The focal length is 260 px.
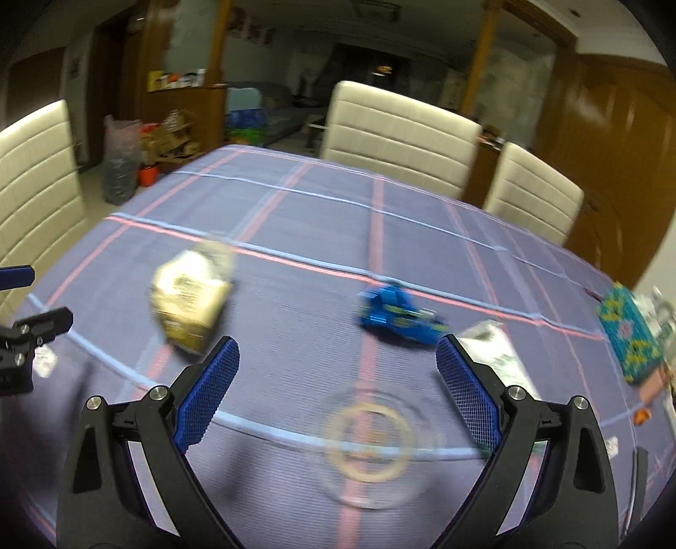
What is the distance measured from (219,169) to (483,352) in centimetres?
46.6

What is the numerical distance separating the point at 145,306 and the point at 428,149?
672 mm

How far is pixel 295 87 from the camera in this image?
459.5 centimetres

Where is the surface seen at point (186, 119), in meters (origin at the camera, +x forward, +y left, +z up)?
(1.707, 1.320, 1.327)

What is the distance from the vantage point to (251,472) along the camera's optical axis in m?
0.110

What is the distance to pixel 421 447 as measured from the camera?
14.1 cm

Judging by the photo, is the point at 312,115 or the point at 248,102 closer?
the point at 248,102

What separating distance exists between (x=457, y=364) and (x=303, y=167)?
0.475 meters

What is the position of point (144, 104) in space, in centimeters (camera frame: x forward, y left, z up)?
(156.8, 183.8, 159.2)

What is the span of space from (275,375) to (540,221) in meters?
0.900

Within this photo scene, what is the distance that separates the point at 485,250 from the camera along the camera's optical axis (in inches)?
15.07

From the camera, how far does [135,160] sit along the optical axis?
1.523 m

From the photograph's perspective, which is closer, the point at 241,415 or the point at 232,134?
the point at 241,415

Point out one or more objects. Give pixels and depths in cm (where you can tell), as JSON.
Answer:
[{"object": "teal patterned box", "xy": [630, 334]}, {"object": "crumpled blue wrapper", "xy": [396, 314], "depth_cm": 19.1}, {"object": "white-green packet", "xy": [499, 359], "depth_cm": 14.4}, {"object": "clear round lid", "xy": [368, 444]}]

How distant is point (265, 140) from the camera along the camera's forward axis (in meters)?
2.737

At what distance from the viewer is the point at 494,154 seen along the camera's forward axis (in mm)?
1529

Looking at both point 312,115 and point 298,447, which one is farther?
point 312,115

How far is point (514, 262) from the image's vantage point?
380 mm
